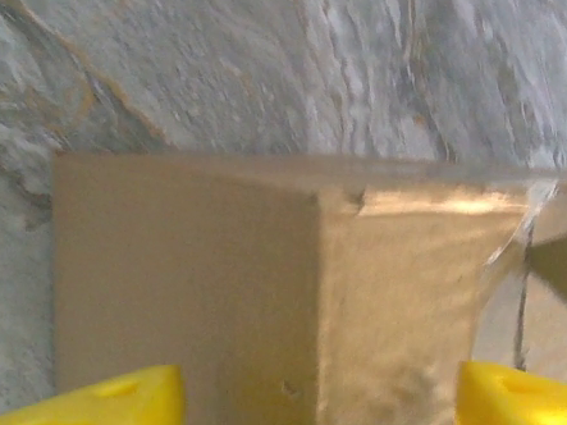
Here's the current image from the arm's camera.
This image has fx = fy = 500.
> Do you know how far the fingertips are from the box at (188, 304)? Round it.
3 centimetres
